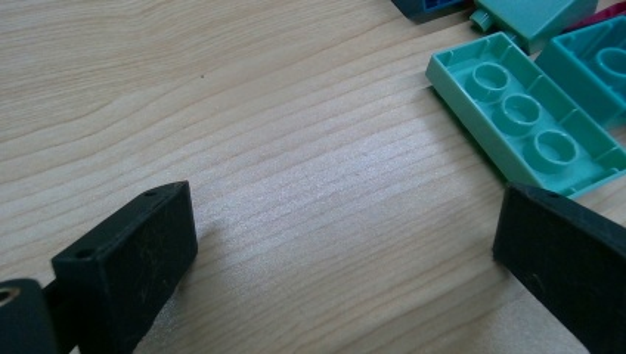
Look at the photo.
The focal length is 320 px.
Question: Which sits further from the lens, point (328, 19) or point (366, 254)?
Answer: Point (328, 19), I'd say.

Question: please estimate depth for the mint brick @ (527, 121)
Answer: Somewhere near 10.7 cm.

Question: Find out if point (480, 152) is farther than 8.1 cm from the camera
Answer: yes

Question: Depth to point (242, 90), please.
Answer: 12.5 cm, roughly.

